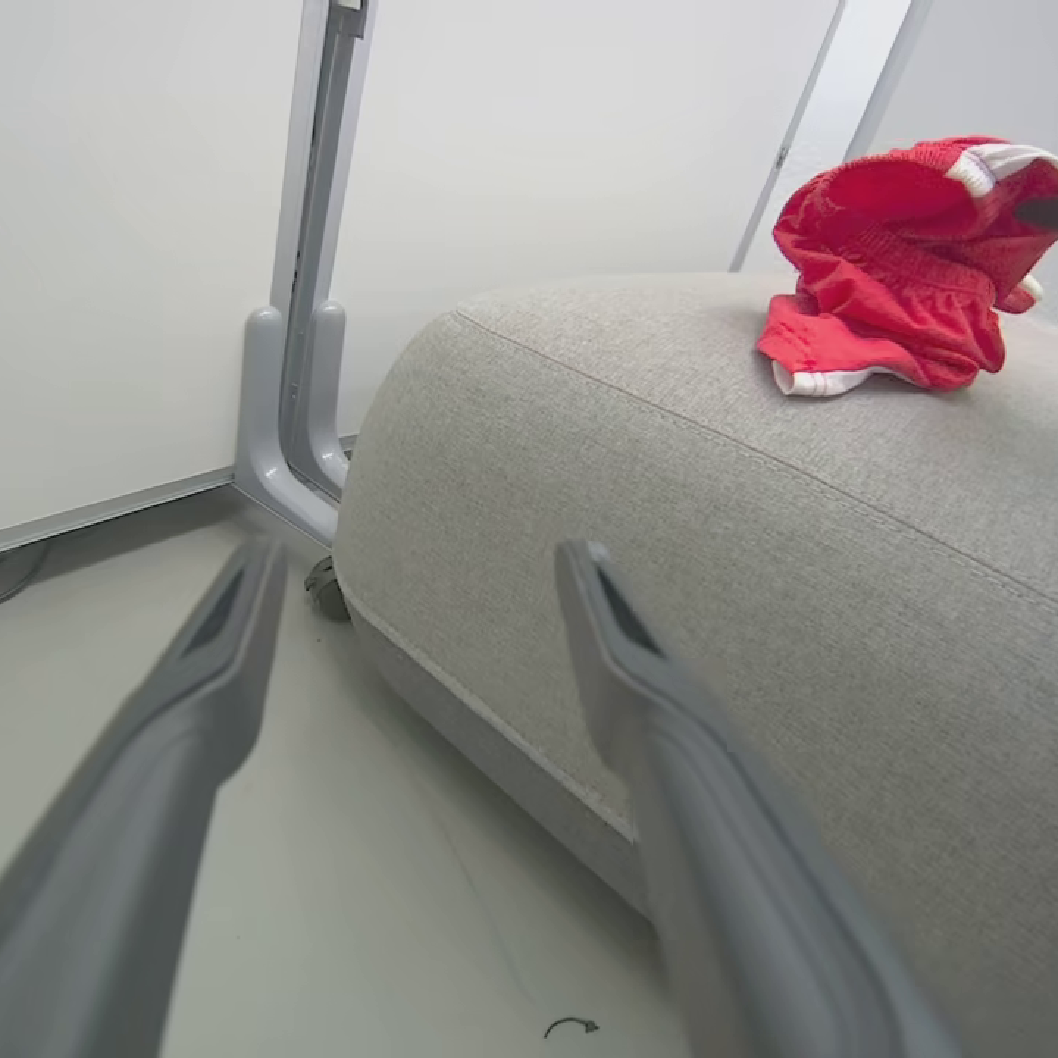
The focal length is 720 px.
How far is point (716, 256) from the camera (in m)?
1.341
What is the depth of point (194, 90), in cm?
50.8
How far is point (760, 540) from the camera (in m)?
0.317
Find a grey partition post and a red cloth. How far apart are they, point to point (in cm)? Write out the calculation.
Grey partition post: at (291, 460), depth ≈ 76.5 cm
Red cloth: at (905, 240), depth ≈ 37.7 cm
Gap across the image ≈ 41.9 cm
Depth gap = 76.5 − 37.7 = 38.8 cm
Distance = √(gap across the image² + depth gap²) = √(41.9² + 38.8²) = 57.1 cm
